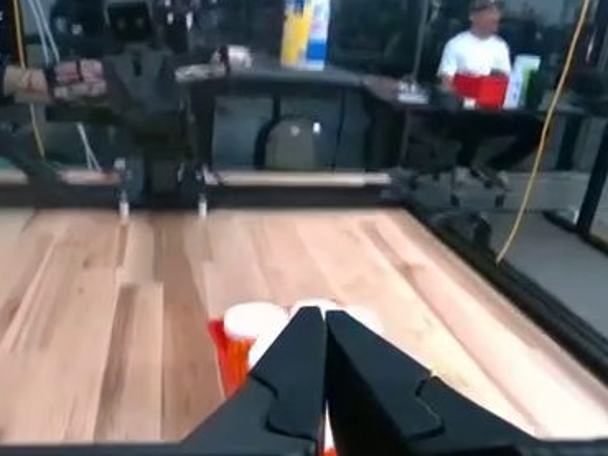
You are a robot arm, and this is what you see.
<question>Pixel (x=447, y=22) — depth, in feet? Number only.</question>
<answer>11.7</answer>
<question>Estimate depth: pixel (x=557, y=13). [feet] Number only.</question>
<answer>11.7</answer>
<question>What's the camera's distance to pixel (x=595, y=25), in feet? Number only.</question>
<answer>10.6</answer>
<question>Distance from camera: which is greater, pixel (x=332, y=83) or pixel (x=506, y=76)?</question>
<answer>pixel (x=506, y=76)</answer>
<question>Say the depth of pixel (x=361, y=275). [feet] Number only.</question>
<answer>2.0</answer>
<question>From the camera, how far is pixel (x=567, y=89), in feet? Number only.</question>
<answer>9.5</answer>
